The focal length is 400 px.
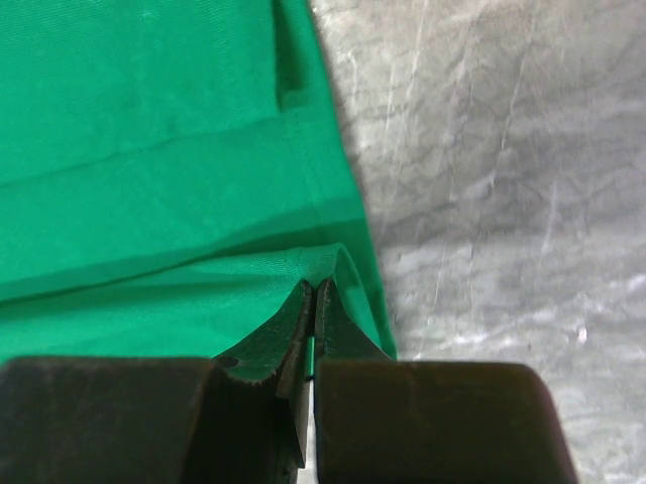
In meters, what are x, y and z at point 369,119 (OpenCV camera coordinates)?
(0.013, -0.041, 0.136)

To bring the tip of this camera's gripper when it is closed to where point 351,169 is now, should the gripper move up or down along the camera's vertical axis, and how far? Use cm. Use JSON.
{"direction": "up", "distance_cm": 4.4}

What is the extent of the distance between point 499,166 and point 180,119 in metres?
0.115

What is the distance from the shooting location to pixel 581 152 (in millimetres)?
129

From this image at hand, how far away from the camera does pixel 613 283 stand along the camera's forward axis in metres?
0.152

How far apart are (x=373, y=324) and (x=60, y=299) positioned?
0.168 meters

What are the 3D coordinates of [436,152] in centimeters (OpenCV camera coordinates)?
(3.7, -3.0, 13.8)

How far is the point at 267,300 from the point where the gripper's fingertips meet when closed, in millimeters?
39

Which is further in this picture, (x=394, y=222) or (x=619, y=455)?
(x=619, y=455)

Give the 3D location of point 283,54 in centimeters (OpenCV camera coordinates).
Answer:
(-1.6, -6.0, 12.9)

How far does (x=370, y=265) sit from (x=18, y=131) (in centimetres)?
15.2

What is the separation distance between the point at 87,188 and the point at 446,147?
15.0 centimetres

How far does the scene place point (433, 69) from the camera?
0.124m

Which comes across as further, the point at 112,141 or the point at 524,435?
the point at 112,141

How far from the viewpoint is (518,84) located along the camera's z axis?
0.400 ft

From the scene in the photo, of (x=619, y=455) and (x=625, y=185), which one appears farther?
(x=619, y=455)

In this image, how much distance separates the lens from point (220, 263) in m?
0.176

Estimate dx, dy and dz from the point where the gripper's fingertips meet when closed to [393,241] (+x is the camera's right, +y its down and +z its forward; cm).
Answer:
(3.0, -1.8, 1.1)

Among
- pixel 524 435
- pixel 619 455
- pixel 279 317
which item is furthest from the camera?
pixel 619 455

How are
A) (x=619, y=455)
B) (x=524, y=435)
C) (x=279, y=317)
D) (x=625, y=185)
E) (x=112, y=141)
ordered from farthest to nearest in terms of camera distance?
(x=619, y=455) → (x=112, y=141) → (x=625, y=185) → (x=279, y=317) → (x=524, y=435)

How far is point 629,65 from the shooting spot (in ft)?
0.375

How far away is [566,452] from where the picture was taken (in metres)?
0.030

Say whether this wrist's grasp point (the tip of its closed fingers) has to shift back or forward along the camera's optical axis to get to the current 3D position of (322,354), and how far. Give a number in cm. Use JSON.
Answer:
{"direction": "back", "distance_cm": 6.9}

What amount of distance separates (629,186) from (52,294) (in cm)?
26.7

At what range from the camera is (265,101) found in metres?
0.136

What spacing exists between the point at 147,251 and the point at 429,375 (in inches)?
6.92

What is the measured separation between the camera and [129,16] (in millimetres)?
130
